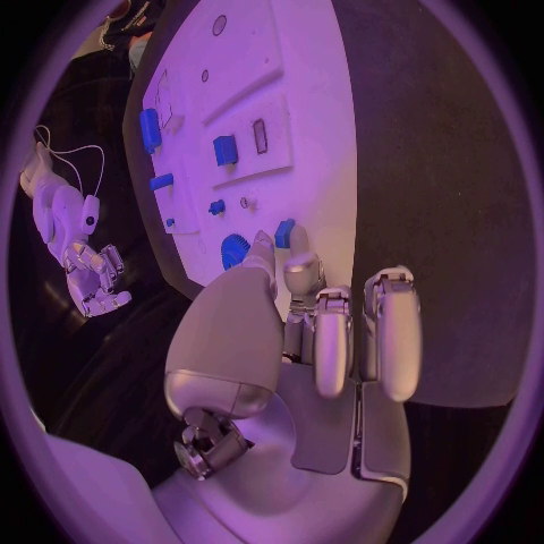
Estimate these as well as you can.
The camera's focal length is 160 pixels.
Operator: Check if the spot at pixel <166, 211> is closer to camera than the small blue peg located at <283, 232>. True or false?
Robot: False.
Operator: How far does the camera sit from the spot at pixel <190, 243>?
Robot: Roughly 0.294 m.
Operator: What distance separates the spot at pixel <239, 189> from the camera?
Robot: Somewhere near 0.170 m.
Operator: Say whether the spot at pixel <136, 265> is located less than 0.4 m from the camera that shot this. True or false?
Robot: False.
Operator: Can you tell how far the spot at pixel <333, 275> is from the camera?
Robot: Around 0.153 m.
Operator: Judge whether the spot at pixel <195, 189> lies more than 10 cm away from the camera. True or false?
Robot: True.
